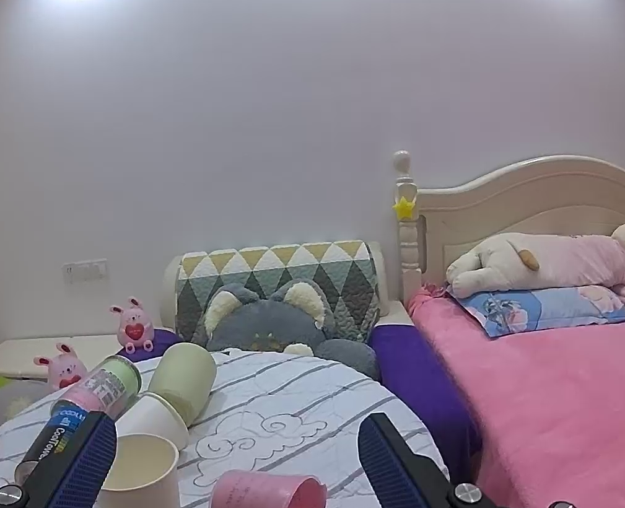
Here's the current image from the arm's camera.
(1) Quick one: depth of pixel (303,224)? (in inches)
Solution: Roughly 52.8 inches.
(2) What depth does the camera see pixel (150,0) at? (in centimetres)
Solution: Roughly 121.1 centimetres.
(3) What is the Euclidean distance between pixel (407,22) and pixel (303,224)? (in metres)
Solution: Roughly 0.889 metres.
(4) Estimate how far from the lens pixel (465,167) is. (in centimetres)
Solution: Roughly 130.2 centimetres.
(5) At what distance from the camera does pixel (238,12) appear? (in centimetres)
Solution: Roughly 122.5 centimetres.
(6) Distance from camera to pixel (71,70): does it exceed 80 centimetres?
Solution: Yes.
